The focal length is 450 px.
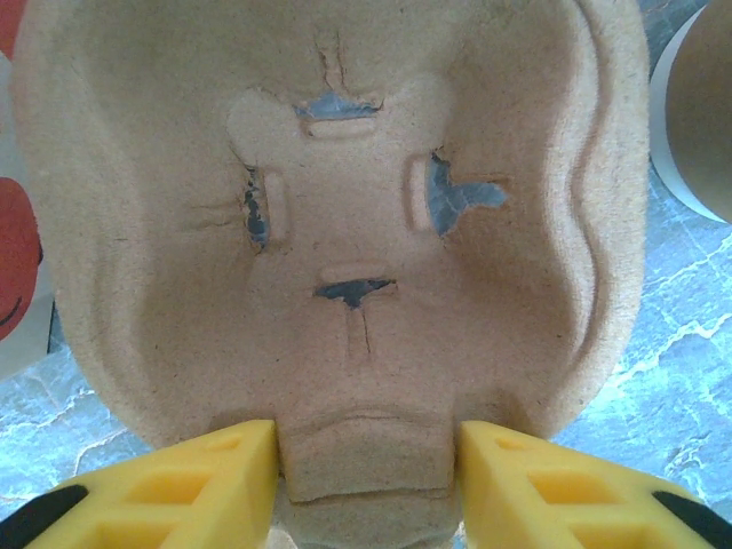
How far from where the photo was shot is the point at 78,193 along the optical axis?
7.7cm

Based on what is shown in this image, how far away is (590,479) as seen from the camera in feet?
0.22

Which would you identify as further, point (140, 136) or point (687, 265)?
point (687, 265)

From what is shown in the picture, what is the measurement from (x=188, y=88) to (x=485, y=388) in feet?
0.28

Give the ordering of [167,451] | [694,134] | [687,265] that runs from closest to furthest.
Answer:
[167,451] < [694,134] < [687,265]

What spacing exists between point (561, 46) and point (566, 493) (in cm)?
7.4

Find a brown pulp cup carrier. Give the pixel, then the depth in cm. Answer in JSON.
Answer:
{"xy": [344, 229], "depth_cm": 11.4}

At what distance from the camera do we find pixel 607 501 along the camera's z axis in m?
0.06

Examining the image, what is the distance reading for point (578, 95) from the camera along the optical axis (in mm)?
75

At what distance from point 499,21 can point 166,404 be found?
9.6cm

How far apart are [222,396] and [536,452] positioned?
0.06 meters

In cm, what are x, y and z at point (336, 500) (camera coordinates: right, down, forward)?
(-0.5, 4.3, 8.5)

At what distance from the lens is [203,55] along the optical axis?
8.9cm

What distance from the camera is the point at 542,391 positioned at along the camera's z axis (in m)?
0.09

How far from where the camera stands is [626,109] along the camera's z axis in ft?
0.24

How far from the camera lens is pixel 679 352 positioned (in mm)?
127

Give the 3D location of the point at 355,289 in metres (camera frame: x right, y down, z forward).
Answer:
(-0.001, 0.004, 0.117)
